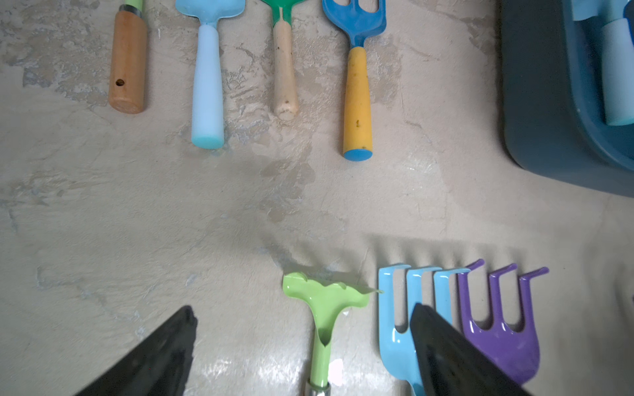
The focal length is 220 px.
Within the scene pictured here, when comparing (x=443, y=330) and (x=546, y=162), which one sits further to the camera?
(x=546, y=162)

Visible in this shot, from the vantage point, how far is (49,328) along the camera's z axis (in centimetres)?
16.2

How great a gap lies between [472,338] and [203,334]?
22.5 cm

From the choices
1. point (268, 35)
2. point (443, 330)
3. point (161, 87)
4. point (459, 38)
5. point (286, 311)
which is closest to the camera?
point (443, 330)

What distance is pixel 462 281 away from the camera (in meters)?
0.20

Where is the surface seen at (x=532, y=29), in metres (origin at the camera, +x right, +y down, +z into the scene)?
(0.208, -0.142, 0.205)

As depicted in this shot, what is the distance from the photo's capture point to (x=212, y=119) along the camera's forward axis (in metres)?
0.18

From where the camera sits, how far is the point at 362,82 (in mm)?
206

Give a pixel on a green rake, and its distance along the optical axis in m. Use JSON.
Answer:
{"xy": [326, 298], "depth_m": 0.178}

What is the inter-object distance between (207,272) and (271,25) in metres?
0.23

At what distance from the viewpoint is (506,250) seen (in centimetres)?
21.3

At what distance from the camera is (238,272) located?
0.18 metres

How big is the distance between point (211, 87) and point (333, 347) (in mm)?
225

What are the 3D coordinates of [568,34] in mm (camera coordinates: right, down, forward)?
(198, -112, 168)

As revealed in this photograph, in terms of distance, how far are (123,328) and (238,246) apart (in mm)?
99

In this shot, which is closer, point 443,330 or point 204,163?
point 443,330

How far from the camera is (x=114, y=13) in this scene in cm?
21.0

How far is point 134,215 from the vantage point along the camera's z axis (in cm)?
18.2
